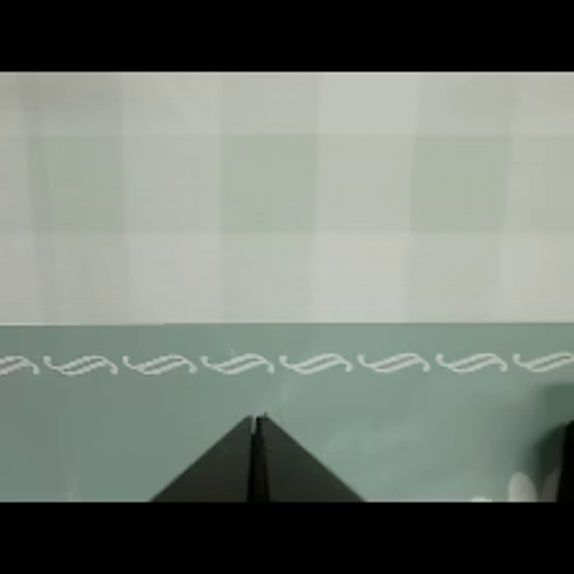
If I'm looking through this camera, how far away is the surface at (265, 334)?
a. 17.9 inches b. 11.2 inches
b.
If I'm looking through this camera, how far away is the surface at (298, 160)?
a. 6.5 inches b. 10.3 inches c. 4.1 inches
b.
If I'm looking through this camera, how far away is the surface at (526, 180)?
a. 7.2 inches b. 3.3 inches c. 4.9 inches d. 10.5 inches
d.
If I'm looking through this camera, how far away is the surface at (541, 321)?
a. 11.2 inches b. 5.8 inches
a.
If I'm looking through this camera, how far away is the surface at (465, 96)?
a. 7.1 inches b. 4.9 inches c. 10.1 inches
c.
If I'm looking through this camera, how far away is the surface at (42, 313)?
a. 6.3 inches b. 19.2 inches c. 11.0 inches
c.
